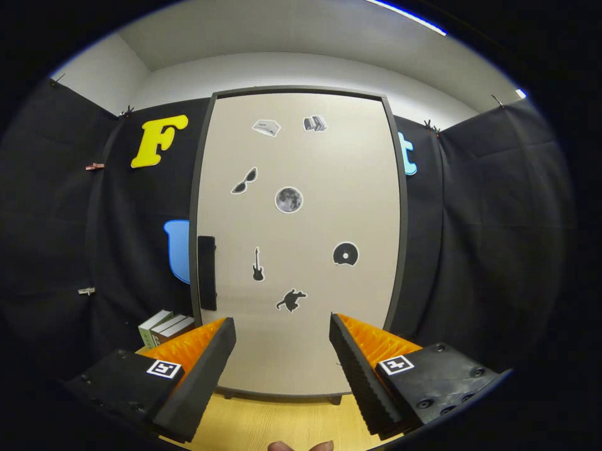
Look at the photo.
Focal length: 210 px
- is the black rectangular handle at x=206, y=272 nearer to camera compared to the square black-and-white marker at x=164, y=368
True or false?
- False
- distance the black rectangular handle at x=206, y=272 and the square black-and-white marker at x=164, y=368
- 296 millimeters
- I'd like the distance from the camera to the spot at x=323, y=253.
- 339 millimeters
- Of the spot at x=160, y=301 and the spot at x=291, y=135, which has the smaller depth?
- The spot at x=291, y=135
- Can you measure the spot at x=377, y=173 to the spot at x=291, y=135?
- 174 millimeters
